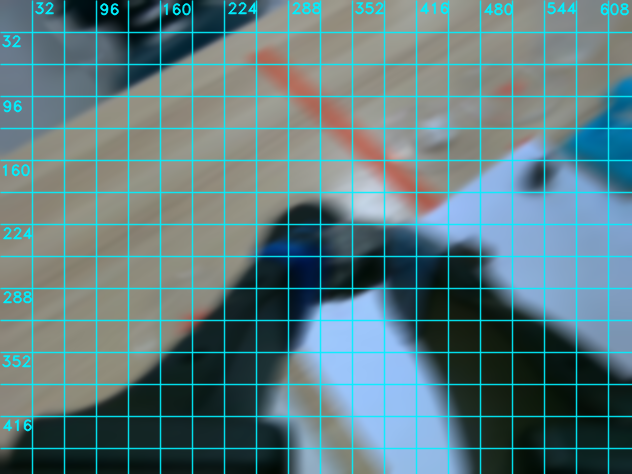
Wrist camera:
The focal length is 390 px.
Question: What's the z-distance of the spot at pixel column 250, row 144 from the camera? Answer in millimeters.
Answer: Its depth is about 411 millimetres.

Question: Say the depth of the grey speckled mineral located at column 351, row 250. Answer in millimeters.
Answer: Roughly 138 millimetres from the viewpoint.

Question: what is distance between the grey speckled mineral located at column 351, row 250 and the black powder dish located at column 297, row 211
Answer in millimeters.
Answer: Around 224 millimetres, point to point.

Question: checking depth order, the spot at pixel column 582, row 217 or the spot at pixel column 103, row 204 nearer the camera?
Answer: The closer one is the spot at pixel column 582, row 217.

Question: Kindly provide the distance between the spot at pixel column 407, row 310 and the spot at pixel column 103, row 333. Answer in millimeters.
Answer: The distance is about 294 millimetres.

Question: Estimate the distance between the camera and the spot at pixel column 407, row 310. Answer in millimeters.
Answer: Somewhere near 127 millimetres.

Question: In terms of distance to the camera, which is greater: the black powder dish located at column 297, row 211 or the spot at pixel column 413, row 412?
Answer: I think the black powder dish located at column 297, row 211.

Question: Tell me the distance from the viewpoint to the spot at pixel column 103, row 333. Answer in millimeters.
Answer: 325 millimetres, roughly.

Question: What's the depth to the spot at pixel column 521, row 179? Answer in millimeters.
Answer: Roughly 346 millimetres from the viewpoint.

